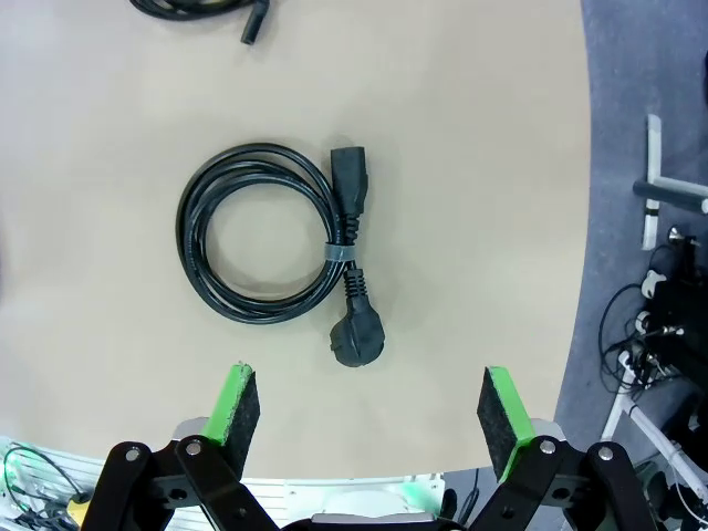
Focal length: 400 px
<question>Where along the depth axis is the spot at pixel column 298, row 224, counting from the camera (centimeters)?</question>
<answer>28.3 cm.</answer>
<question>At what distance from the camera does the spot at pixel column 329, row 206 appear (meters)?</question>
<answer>That's 0.262 m.</answer>
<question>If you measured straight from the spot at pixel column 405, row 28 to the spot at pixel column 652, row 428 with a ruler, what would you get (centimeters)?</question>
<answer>I get 159.5 cm.</answer>
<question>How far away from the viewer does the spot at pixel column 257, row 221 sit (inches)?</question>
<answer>It's about 11.1 in away.</answer>
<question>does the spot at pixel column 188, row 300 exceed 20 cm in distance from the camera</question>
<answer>Yes</answer>
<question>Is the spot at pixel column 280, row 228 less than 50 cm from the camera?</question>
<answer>Yes</answer>
